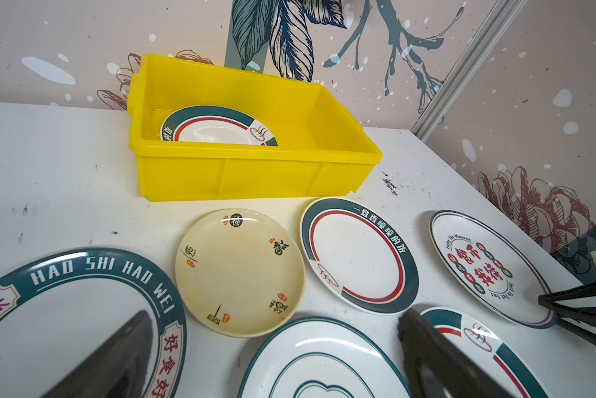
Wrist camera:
Question: Would the teal-lettered plate at (31,325) mostly fit inside a crop of the image's left half?
Answer: yes

Question: In normalised coordinates running from -1 at the left edge to +1 at the right edge, is the teal-lettered plate at (31,325)'s horizontal coordinate positive or negative?
Answer: negative

